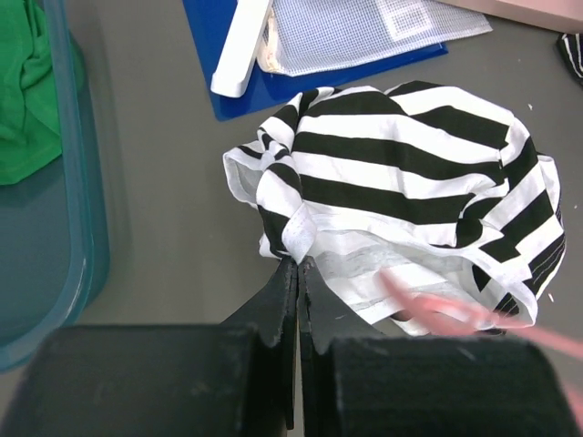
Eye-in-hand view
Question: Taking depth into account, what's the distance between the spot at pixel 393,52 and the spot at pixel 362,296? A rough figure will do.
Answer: Approx. 25 cm

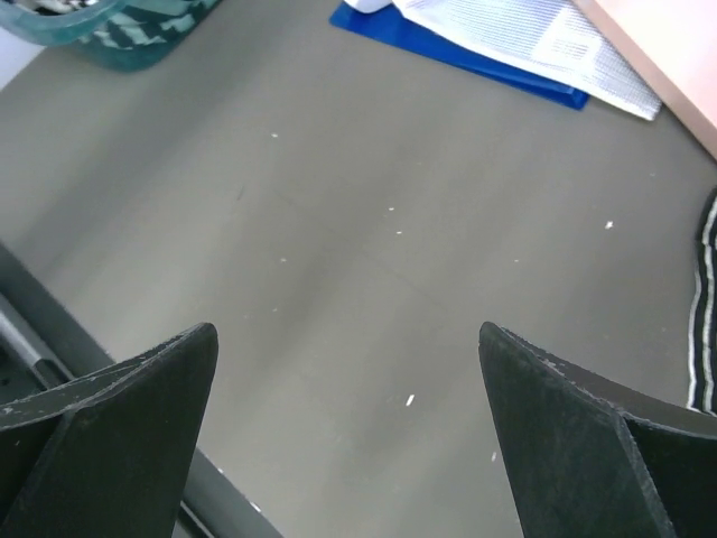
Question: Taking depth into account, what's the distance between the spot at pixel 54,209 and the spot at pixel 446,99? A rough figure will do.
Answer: Approx. 37 cm

